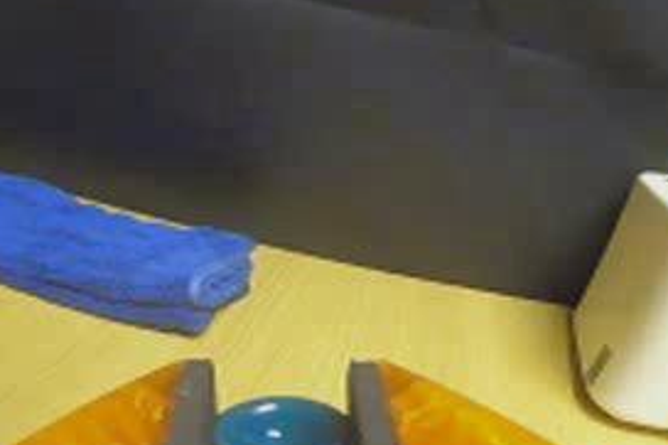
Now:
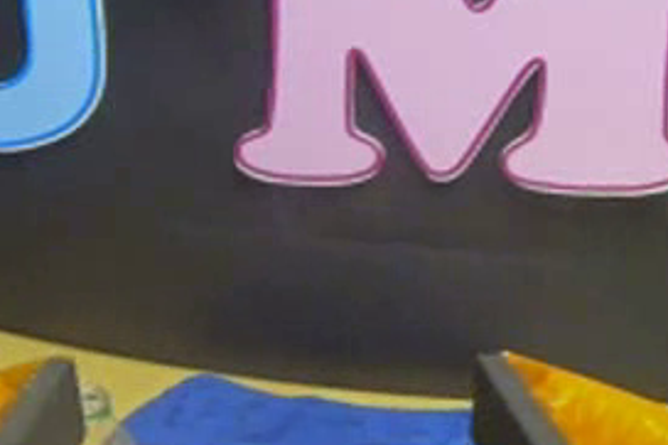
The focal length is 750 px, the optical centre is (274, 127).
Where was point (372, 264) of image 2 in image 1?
out of view
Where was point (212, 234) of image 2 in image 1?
out of view
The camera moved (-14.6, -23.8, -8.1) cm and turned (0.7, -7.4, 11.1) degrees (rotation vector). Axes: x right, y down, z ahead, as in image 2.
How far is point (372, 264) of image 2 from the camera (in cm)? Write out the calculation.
Same point in image 1: out of view, so can't triangulate
Depth: about 62.4 cm
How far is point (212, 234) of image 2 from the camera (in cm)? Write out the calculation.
Same point in image 1: out of view, so can't triangulate
Depth: about 65.0 cm
